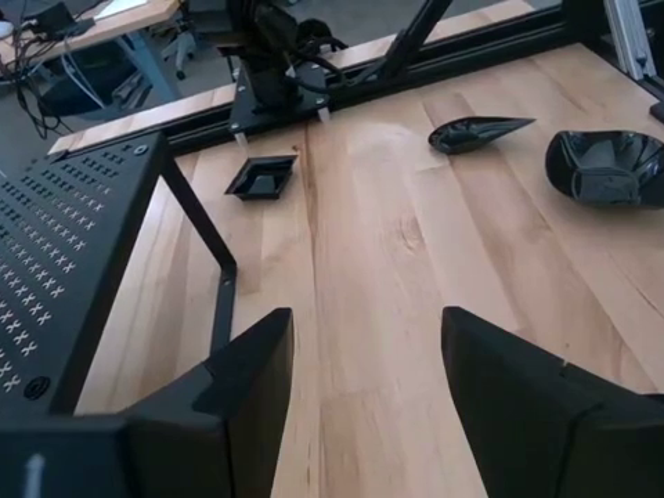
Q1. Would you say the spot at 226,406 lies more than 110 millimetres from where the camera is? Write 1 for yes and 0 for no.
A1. 0

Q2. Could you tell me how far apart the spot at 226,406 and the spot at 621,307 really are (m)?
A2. They're about 0.290 metres apart.

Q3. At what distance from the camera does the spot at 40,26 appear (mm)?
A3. Around 1652 millimetres.

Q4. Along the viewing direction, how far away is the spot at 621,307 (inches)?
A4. Roughly 10.9 inches from the viewpoint.

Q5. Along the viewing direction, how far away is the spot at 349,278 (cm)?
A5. 35.4 centimetres or so.

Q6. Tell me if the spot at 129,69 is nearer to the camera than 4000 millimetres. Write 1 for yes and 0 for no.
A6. 1

